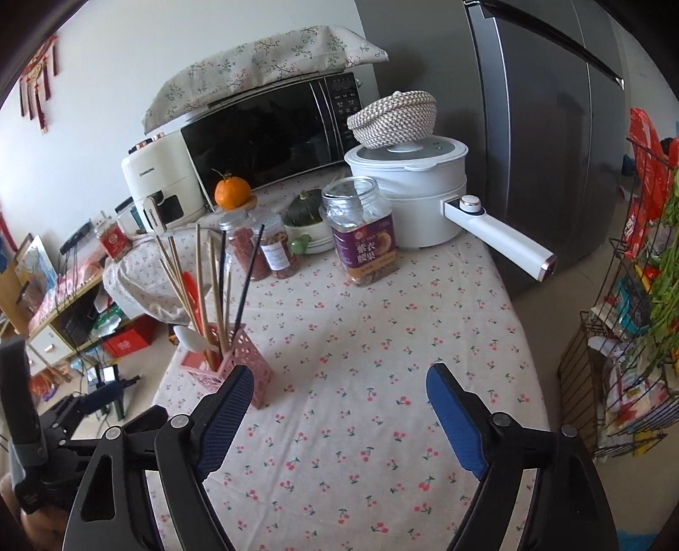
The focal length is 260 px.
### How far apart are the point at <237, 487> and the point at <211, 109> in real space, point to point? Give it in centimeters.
My estimate is 71.6 centimeters.

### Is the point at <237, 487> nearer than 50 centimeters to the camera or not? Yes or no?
Yes

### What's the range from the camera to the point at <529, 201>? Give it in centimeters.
Somewhere near 44.8 centimeters.

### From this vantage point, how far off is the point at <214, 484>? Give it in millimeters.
Approximately 238 millimeters.

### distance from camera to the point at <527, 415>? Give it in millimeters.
That's 221 millimeters.

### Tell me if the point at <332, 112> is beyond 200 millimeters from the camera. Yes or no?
Yes

